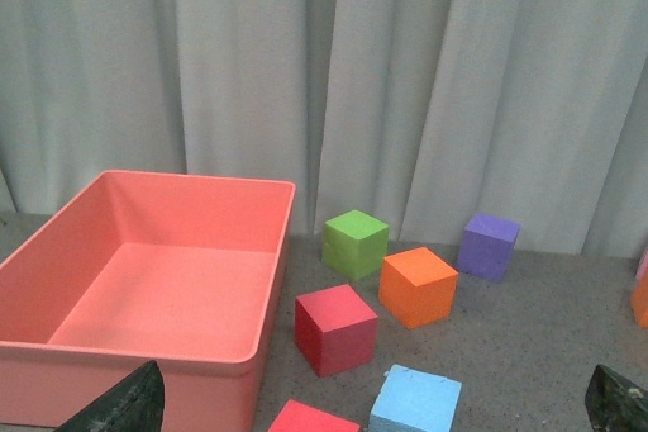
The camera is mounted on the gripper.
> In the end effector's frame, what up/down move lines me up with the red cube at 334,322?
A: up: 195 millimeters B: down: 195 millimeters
B
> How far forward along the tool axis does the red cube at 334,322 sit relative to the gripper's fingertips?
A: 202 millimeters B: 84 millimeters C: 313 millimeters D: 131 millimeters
C
